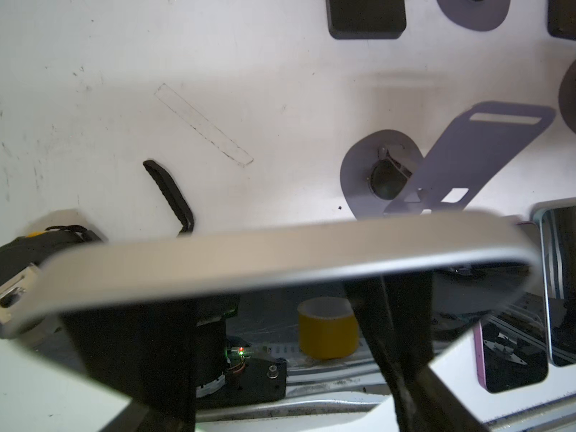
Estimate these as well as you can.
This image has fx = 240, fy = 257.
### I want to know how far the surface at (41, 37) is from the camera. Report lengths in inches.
7.4

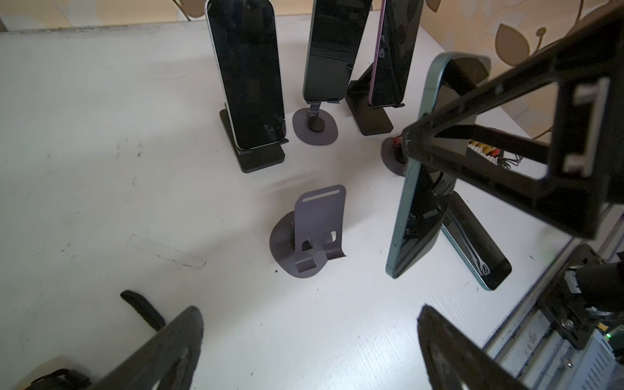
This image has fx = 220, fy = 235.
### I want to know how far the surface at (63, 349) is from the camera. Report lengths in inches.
8.0

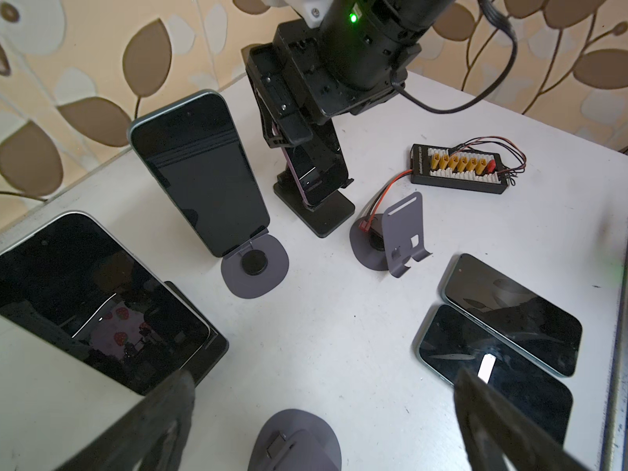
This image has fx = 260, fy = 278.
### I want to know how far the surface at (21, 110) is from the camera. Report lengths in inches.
14.4

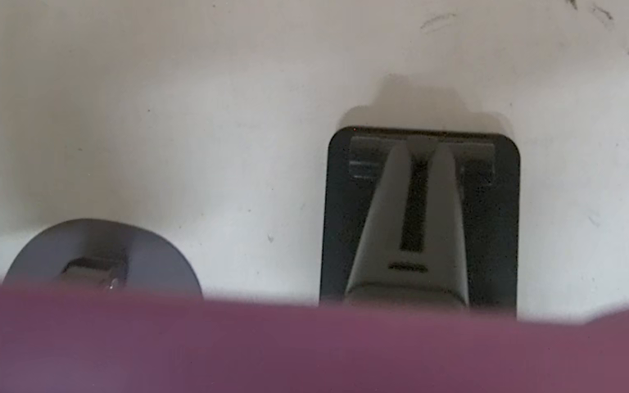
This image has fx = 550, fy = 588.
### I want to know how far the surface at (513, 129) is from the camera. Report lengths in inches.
7.8

